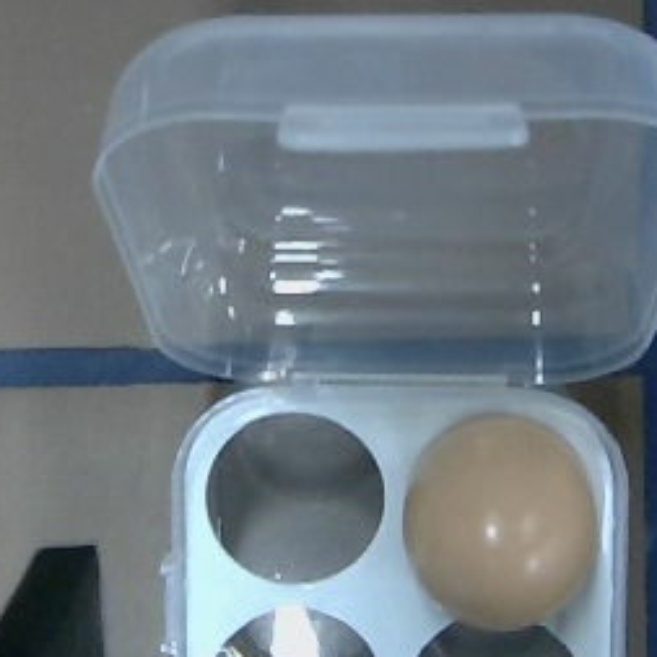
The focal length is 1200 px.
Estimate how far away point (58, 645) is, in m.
0.124
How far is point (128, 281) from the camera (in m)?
0.302
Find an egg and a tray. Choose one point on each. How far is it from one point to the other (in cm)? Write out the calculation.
Egg: at (494, 520), depth ≈ 24.5 cm
Tray: at (401, 598), depth ≈ 27.4 cm
Gap in the image plane ≈ 3.2 cm
Depth gap = 27.4 − 24.5 = 2.9 cm
Total distance = √(gap in the image plane² + depth gap²) = √(3.2² + 2.9²) = 4.3 cm
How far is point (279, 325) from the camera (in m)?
0.282
